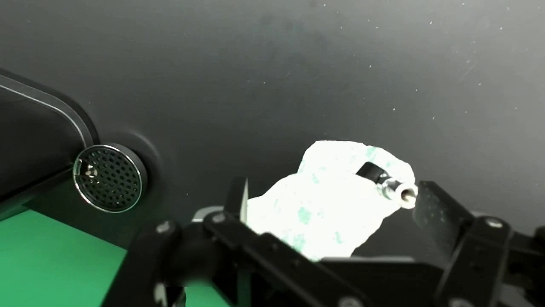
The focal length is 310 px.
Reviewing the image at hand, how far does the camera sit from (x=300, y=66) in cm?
35.6

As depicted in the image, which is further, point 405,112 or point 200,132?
point 200,132

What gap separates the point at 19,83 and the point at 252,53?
29.5 centimetres

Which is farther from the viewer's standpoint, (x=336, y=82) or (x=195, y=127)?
(x=195, y=127)

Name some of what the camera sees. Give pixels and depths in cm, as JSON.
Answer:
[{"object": "small round metal dish", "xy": [110, 178], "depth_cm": 39.4}]

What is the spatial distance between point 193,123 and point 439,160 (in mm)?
302

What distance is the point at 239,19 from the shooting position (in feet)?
1.140

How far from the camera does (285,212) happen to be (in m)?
0.236

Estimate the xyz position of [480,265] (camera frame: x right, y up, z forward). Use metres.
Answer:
(0.057, -0.030, 0.086)

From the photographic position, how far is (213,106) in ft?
1.249

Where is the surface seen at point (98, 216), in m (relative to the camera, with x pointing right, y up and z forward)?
(-0.251, -0.088, 0.447)

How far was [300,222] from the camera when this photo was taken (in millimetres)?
230

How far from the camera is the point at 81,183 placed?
397 millimetres

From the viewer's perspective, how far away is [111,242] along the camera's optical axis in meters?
0.461

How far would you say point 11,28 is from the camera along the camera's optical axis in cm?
37.9

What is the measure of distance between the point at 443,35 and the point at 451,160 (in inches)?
5.60

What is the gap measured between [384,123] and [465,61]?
0.103 meters

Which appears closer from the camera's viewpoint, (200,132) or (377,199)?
(377,199)
